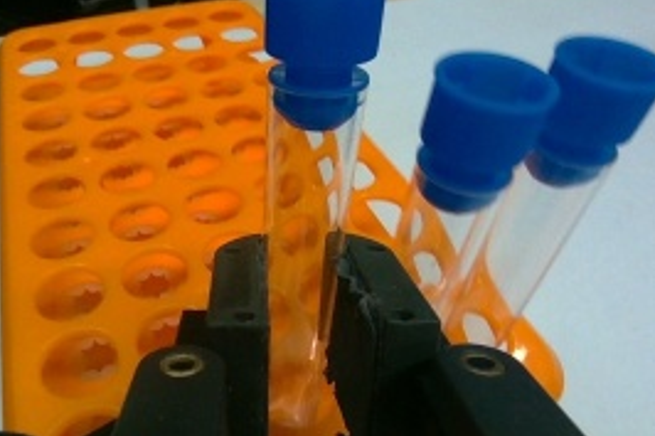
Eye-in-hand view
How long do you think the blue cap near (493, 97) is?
about 2.2 cm
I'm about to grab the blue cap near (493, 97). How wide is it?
about 1.4 cm
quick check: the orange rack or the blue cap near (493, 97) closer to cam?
the blue cap
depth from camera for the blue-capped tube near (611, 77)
about 8.0 cm
